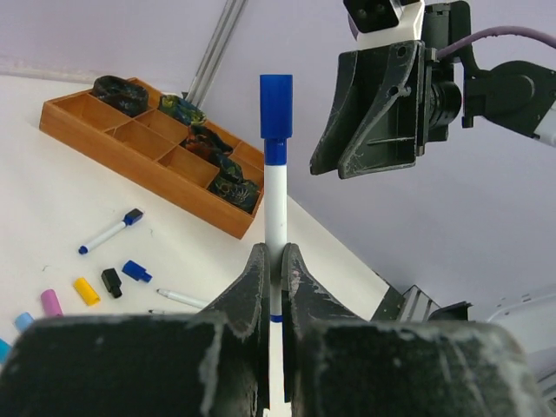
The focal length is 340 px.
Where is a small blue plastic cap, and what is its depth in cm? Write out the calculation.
Pixel: (276, 87)
Edge pixels: (276, 75), (276, 139)
Size in the image = 139 - 75 = 64 px
Real size ≈ 2.3 cm
Depth = focal length · real size / size in the image = 340 · 2.3 / 64 = 12.2 cm
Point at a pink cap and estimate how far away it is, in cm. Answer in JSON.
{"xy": [50, 304], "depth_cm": 31.6}
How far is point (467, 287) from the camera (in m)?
0.70
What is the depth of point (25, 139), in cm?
47.0
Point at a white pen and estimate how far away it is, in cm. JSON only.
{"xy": [178, 297], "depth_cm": 39.9}
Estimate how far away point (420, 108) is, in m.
0.29
